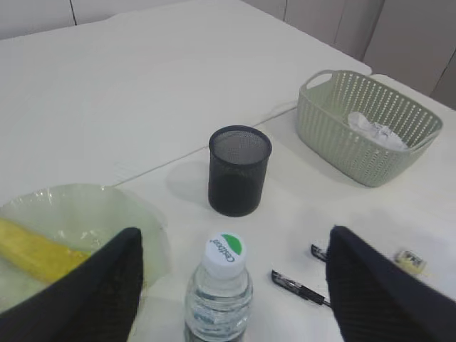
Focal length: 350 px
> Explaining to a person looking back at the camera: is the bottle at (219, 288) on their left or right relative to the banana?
left
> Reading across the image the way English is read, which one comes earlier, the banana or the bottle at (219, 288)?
the banana
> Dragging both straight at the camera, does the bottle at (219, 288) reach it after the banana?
no
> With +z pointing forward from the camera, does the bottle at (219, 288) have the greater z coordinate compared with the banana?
no
